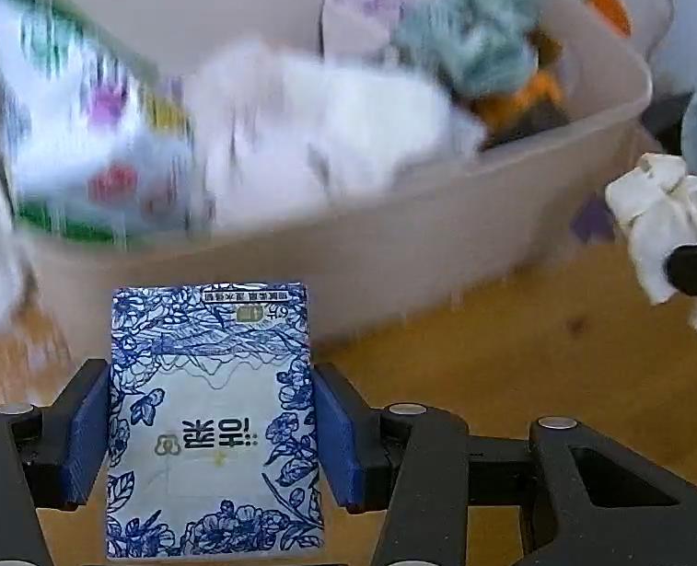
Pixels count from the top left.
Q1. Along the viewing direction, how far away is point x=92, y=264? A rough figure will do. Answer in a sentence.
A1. In this image, the depth of point x=92, y=264 is roughly 0.20 m.

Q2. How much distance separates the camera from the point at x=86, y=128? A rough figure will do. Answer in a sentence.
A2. From the viewpoint of this photo, the point at x=86, y=128 is 0.21 m away.

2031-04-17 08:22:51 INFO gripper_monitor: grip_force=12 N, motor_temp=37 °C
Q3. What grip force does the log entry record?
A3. 12 N

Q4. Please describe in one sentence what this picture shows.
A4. A gripper holds a packet with a blue floral design above a wooden surface, in front of a beige bin filled with assorted items.

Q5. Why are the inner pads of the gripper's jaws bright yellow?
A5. They are blue, not yellow.

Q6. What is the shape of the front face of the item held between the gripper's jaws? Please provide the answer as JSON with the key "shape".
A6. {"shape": "rectangular"}

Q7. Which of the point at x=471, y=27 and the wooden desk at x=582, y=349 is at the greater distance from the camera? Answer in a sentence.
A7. Of the point at x=471, y=27 and the wooden desk at x=582, y=349, the camera is farther from the wooden desk.

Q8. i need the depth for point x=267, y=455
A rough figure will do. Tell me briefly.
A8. From the lens, point x=267, y=455 is about 0.12 m away.

